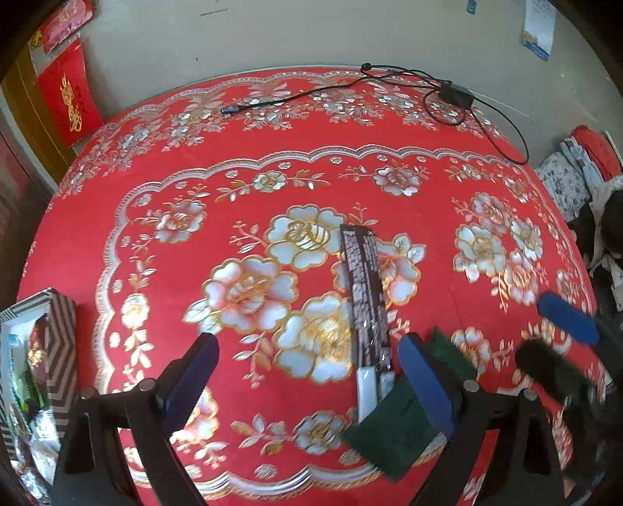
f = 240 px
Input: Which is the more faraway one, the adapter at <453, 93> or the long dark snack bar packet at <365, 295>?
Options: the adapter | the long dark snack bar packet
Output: the adapter
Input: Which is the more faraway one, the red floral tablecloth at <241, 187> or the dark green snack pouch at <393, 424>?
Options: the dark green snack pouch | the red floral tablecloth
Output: the red floral tablecloth
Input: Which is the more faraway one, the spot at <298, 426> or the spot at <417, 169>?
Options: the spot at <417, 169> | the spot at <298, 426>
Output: the spot at <417, 169>
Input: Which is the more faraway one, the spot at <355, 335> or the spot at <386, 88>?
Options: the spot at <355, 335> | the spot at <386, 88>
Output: the spot at <386, 88>
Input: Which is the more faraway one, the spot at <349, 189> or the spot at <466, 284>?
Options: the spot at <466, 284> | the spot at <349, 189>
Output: the spot at <349, 189>
